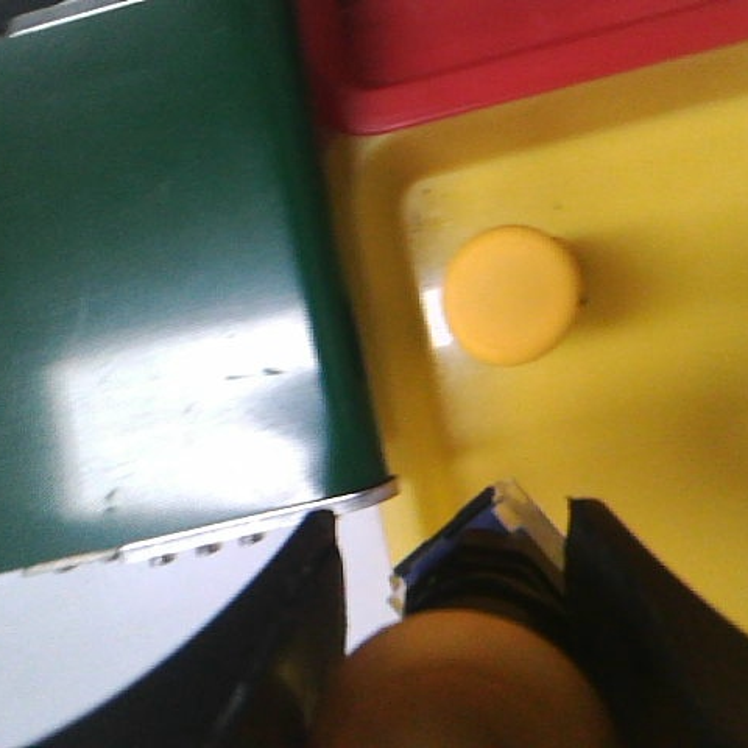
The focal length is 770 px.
the yellow button width across:
37 mm
